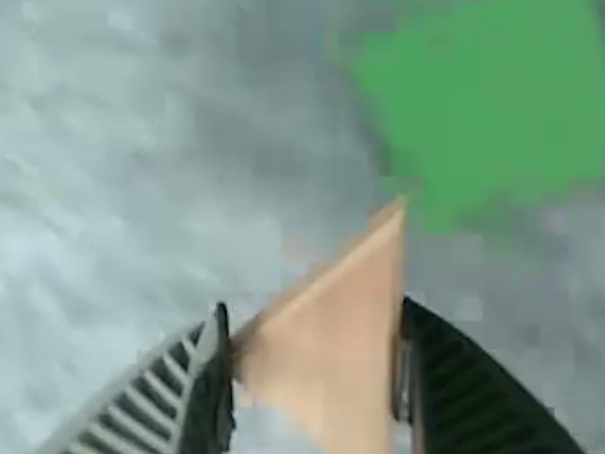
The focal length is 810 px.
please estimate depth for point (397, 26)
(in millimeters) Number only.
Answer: 128
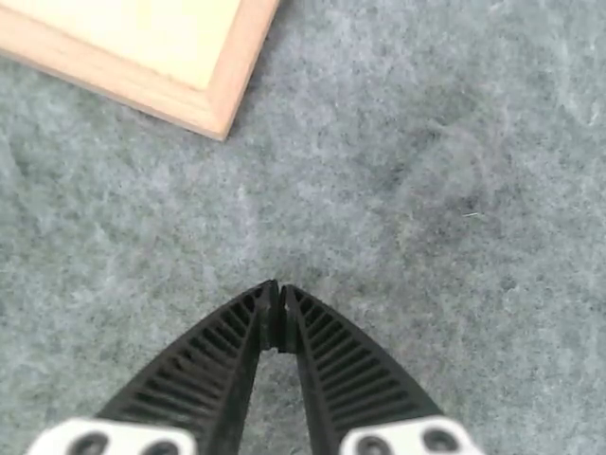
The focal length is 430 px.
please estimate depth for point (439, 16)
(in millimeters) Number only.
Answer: 150
